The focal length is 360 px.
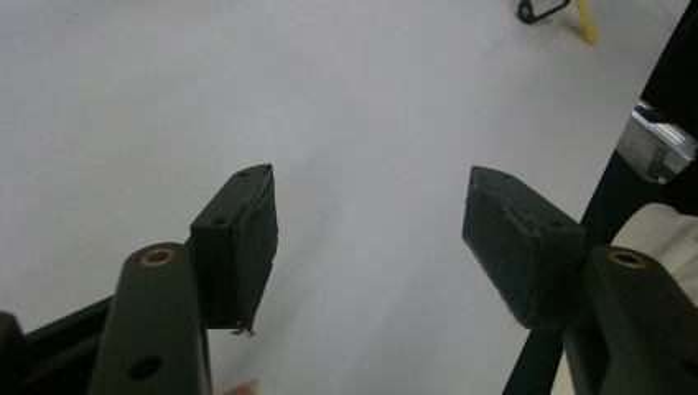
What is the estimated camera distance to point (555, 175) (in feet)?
0.754

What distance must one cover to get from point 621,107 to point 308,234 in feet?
0.911

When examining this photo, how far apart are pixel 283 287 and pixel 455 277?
86 mm

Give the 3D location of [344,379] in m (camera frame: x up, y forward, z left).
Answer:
(-0.075, 0.146, 0.001)

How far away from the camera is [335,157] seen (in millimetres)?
186

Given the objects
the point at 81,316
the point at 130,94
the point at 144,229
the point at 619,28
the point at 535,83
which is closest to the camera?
the point at 81,316

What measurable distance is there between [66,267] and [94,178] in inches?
1.46

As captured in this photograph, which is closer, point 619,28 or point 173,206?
point 173,206

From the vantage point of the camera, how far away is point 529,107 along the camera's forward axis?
0.247 metres

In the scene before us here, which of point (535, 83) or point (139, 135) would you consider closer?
point (139, 135)

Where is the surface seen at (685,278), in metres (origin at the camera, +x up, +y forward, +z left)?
(-0.062, 0.266, -0.254)

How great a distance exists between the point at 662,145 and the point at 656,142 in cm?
3.0

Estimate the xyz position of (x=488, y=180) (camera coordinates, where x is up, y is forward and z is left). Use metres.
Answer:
(0.005, 0.103, -0.041)

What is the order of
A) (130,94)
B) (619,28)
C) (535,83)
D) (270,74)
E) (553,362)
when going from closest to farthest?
(130,94) < (270,74) < (553,362) < (535,83) < (619,28)

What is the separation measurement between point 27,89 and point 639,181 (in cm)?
50.8

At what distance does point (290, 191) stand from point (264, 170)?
69 millimetres

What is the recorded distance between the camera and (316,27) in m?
0.216

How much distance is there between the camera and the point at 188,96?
17.4cm

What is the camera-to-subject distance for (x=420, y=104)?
0.218 meters

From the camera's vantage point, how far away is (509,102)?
0.798 ft

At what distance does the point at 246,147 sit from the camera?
173 millimetres

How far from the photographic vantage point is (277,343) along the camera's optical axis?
144 millimetres

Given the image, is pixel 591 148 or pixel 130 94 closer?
pixel 130 94
